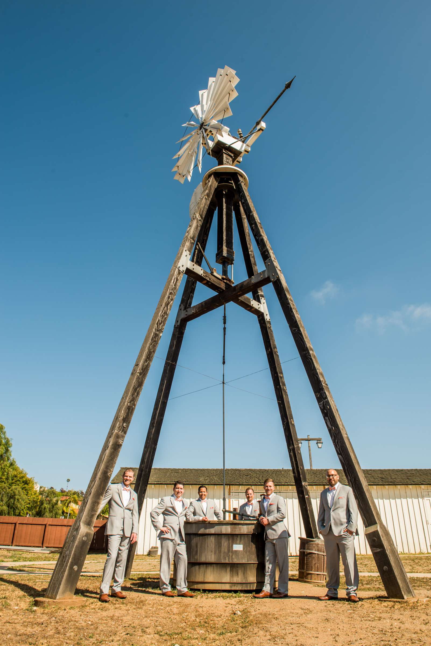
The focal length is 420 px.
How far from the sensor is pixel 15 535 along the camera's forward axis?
69.9ft

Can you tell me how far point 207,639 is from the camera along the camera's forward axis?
3688mm

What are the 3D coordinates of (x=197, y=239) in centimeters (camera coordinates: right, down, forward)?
(-42, -195, 981)

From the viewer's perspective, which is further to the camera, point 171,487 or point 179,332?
point 171,487

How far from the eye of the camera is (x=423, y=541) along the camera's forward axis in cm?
1845

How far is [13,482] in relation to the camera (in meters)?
36.2

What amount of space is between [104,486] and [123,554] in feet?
2.97

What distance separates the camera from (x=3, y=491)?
3194 centimetres

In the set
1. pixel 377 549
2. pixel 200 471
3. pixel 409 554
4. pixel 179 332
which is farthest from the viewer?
pixel 200 471

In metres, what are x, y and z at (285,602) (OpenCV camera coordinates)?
(0.88, 3.52, 5.31)

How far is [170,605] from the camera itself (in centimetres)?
505

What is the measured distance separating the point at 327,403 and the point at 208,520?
2.49 metres

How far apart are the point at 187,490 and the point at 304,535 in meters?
5.47

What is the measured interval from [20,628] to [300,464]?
5936mm

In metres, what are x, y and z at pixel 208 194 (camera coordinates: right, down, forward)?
(-0.15, -2.71, 8.91)

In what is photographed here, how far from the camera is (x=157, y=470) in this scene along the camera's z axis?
2117 cm

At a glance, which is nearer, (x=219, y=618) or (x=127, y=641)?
(x=127, y=641)

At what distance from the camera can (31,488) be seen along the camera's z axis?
4334 cm

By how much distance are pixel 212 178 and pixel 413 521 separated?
58.2 ft

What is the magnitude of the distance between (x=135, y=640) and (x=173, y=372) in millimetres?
5593

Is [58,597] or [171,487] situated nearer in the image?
[58,597]

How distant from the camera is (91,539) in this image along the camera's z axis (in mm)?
5078

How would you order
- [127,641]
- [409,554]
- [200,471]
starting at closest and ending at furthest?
[127,641]
[409,554]
[200,471]
